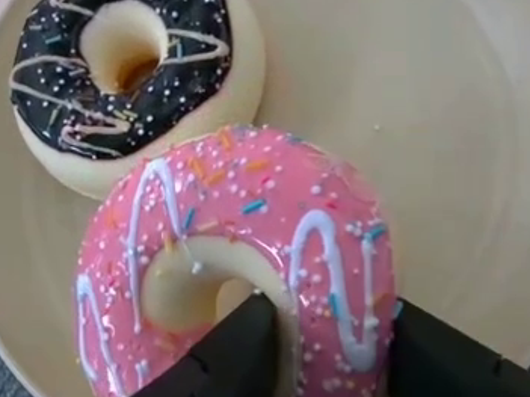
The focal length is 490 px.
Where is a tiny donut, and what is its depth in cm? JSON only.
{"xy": [142, 98], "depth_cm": 14.1}
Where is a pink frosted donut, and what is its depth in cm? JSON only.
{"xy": [246, 209], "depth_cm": 9.4}
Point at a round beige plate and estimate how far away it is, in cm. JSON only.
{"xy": [441, 80], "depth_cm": 15.4}
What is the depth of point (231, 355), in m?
0.074
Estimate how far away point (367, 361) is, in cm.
8.8
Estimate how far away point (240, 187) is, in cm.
9.5
